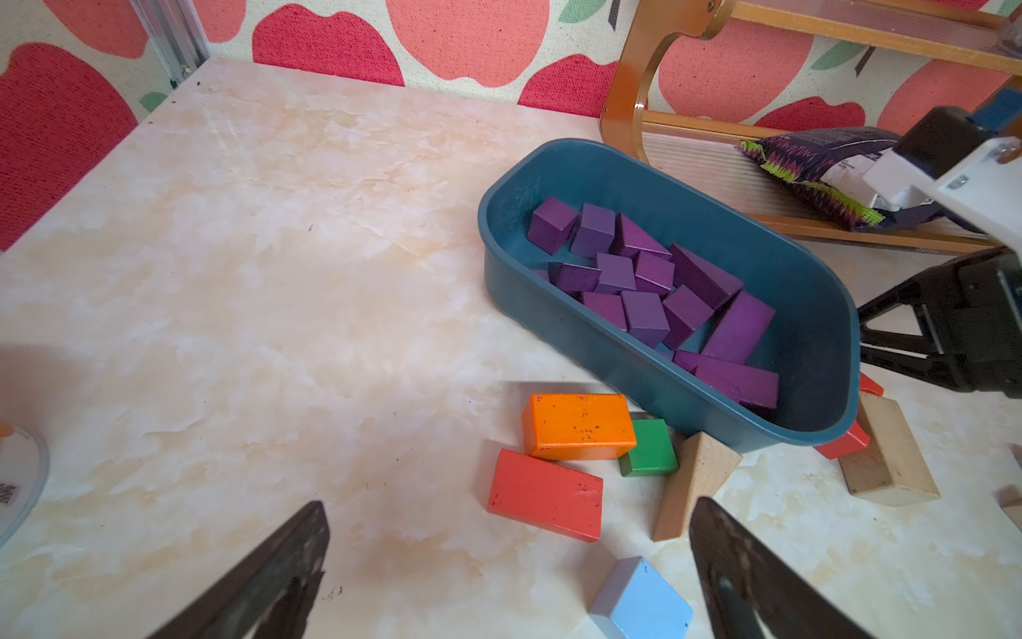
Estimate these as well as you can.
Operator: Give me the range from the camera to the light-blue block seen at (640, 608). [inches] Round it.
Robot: 6 inches
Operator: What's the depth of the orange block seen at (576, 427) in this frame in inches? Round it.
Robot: 8 inches
